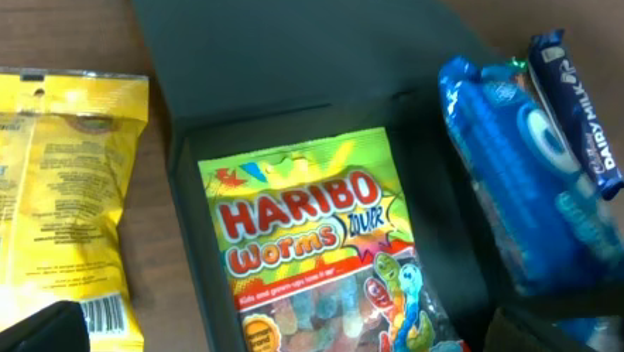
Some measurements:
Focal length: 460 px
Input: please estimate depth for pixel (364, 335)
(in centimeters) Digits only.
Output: 27.7
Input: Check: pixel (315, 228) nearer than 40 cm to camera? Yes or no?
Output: yes
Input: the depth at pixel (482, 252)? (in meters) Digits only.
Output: 0.329
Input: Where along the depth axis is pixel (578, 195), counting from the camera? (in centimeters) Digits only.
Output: 17.7
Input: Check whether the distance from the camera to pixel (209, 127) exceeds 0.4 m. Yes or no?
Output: no
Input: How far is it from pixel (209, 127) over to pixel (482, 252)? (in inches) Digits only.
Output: 8.5
